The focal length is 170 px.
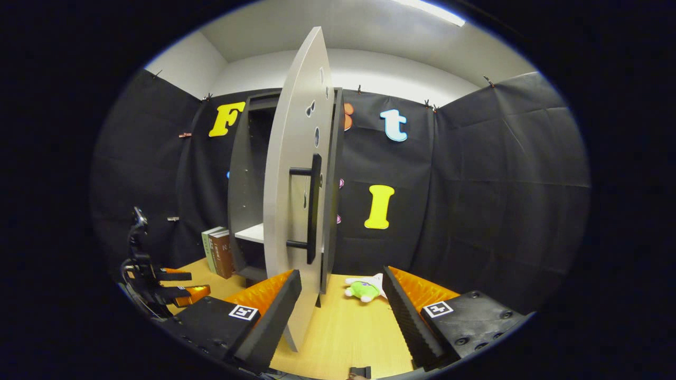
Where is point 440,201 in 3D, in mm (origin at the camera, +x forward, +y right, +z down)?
(890, 612, 52)

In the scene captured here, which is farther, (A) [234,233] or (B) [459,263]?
(B) [459,263]

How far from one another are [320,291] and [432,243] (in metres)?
0.74

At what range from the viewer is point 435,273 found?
0.79 metres

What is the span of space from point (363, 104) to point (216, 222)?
1311 mm

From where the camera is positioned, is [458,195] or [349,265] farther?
[349,265]

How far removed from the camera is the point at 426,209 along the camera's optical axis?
1.00m

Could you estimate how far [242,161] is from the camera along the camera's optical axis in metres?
0.54

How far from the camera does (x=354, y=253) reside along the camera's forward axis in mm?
996

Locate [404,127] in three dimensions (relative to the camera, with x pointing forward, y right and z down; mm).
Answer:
(972, 427, -495)

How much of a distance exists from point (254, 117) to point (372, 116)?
720 millimetres

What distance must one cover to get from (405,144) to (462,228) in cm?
66.6

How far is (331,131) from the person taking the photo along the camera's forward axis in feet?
1.60

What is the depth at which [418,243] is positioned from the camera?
101.2 centimetres

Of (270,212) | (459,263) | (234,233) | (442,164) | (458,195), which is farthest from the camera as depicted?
(442,164)

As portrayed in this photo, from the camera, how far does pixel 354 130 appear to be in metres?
0.96

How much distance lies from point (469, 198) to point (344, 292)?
81.9 cm

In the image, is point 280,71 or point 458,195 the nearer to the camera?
point 458,195

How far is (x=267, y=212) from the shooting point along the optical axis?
0.506 ft

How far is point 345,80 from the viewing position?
967 millimetres

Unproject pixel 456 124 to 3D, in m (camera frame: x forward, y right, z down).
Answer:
(0.781, 0.724, -0.490)

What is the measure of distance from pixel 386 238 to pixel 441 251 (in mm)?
361

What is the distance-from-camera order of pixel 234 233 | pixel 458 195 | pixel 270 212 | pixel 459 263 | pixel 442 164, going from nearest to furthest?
1. pixel 270 212
2. pixel 234 233
3. pixel 459 263
4. pixel 458 195
5. pixel 442 164
